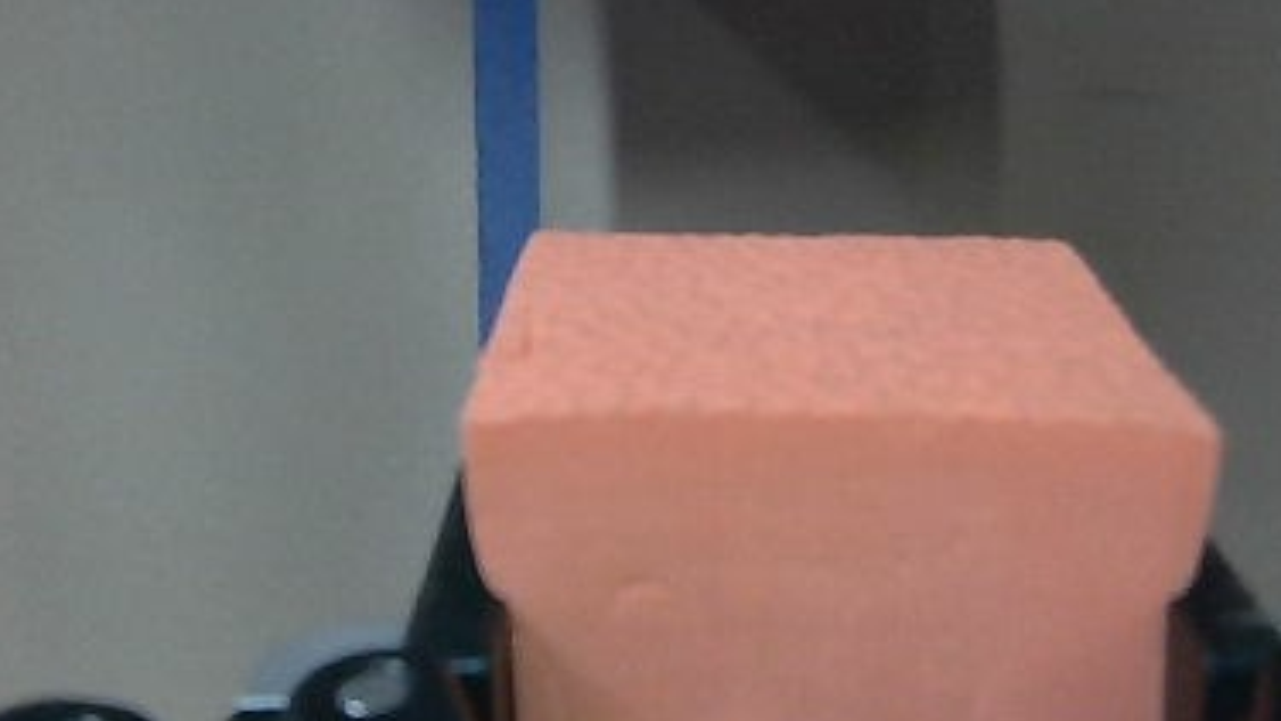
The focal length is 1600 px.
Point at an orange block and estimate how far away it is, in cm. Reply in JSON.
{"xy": [842, 510], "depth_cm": 12.5}
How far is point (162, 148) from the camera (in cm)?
25.1
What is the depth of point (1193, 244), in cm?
25.1
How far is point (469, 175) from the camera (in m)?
0.251
